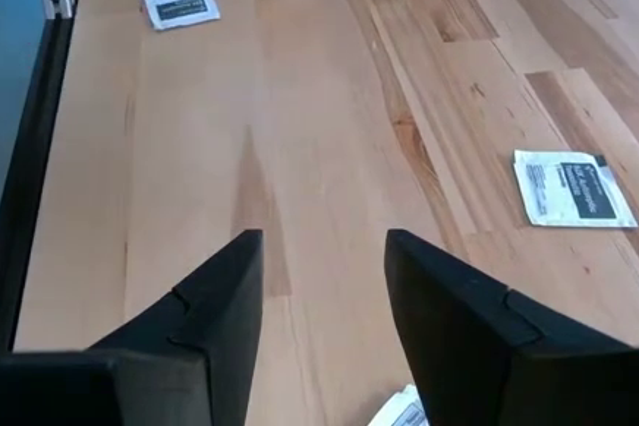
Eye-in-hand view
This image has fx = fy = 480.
How far is the fingertip position from the white packet seen at (572, 195)?
A: 0.465 m
B: 0.317 m
C: 0.216 m
D: 0.681 m
-> C
